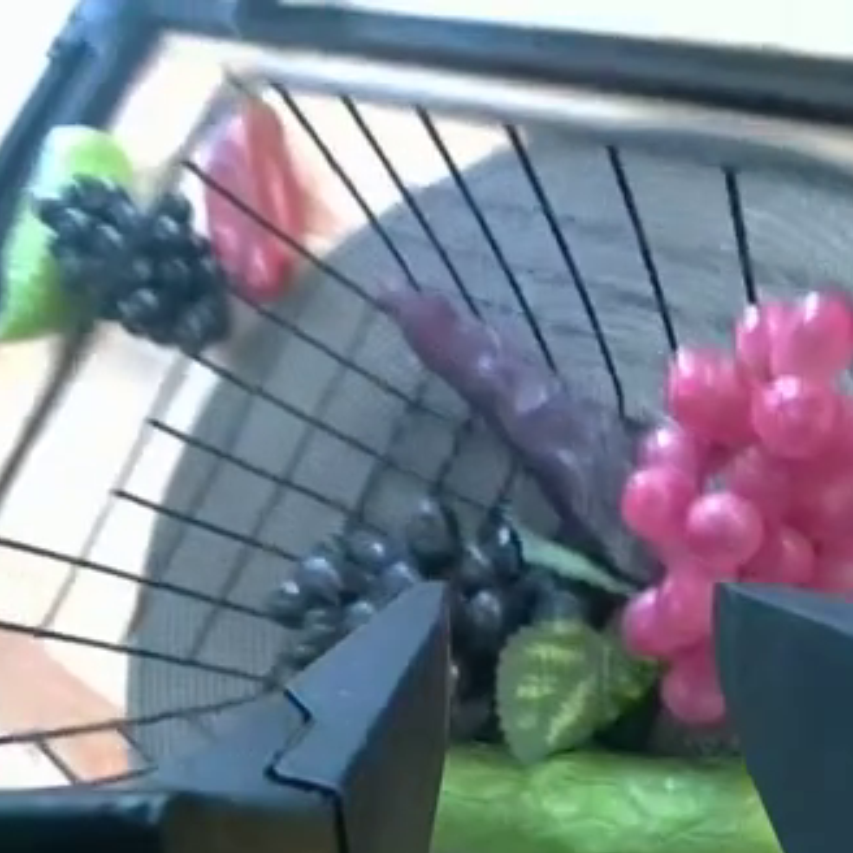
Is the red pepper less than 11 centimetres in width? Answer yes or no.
Yes
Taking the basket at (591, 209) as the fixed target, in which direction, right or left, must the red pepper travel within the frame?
right
